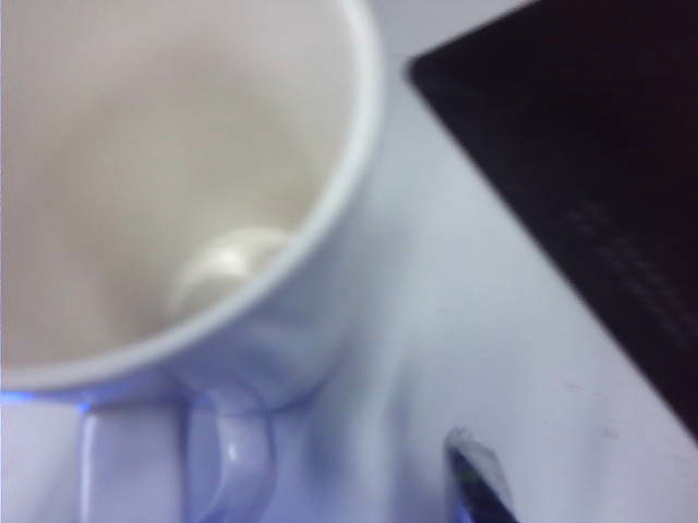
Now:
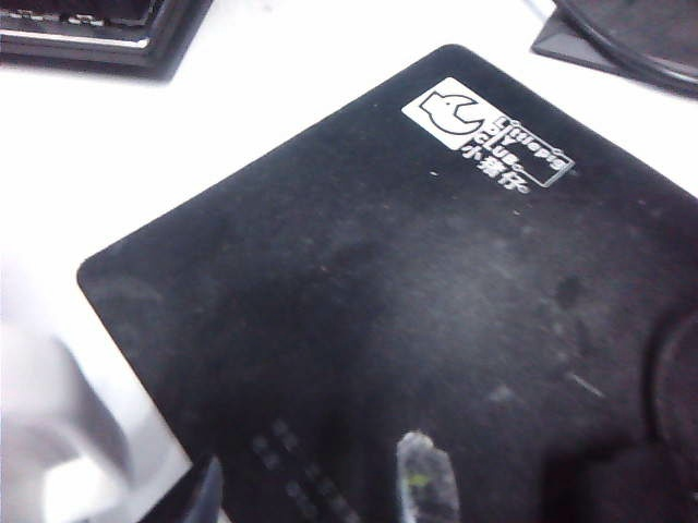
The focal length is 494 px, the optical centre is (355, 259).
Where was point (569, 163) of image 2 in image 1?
out of view
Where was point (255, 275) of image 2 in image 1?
[556, 89]
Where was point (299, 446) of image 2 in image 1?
[607, 224]
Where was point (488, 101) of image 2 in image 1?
out of view
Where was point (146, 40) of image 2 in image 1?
out of view
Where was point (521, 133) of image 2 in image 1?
out of view
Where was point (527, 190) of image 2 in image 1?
out of view
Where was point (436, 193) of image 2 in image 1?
out of view
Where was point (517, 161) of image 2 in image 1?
out of view
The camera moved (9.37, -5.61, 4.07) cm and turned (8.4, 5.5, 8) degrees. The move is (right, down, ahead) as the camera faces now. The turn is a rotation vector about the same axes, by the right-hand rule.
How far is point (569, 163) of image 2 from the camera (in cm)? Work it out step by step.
Match in image 1: out of view, so can't triangulate
Depth by eye ≈ 21.7 cm
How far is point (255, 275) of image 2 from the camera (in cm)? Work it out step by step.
Match in image 1: (556, 89)
Lens distortion: small
Corrected for the turn = (556, 89) rotated by (-8.4, -5.5, -8) degrees = (477, 149)
Shift in x = 477 − 255 = 222 px
Pixels from centre = 477 − 355 = 122 px
Depth = (focal length × move right − pixels from centre × move ahead) ÷ shift = (494 × 9.37 − 122 × 4.07) ÷ 222 = (4628.78 − 496.54) ÷ 222 = 4132.24 ÷ 222 = 18.6 cm
